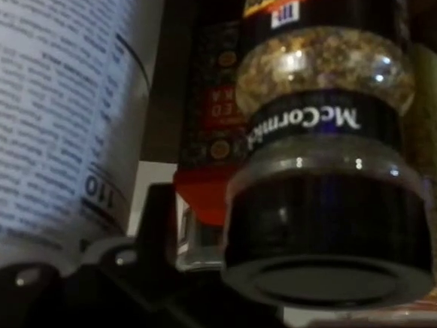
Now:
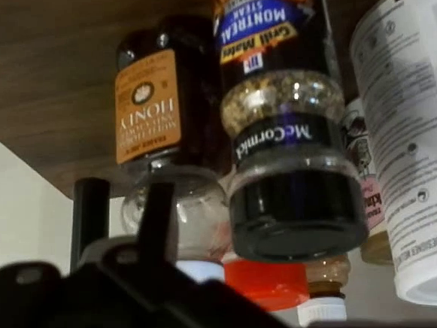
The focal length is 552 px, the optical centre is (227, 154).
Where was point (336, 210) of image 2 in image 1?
moved
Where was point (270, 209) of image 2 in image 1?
moved
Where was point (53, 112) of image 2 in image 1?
out of view
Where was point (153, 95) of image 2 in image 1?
out of view
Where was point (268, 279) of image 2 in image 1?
out of view
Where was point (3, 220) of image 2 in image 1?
out of view
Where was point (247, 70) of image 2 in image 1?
moved
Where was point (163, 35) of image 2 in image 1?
out of view
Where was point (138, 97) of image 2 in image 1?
out of view
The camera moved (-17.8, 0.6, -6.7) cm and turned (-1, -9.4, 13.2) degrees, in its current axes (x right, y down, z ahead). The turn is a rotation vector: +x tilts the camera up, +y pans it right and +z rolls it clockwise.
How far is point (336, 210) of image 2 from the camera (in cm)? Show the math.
Same point in image 1: it moved, so can't triangulate
Depth ≈ 19.6 cm
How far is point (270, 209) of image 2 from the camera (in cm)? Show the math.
Same point in image 1: it moved, so can't triangulate
Depth ≈ 19.7 cm
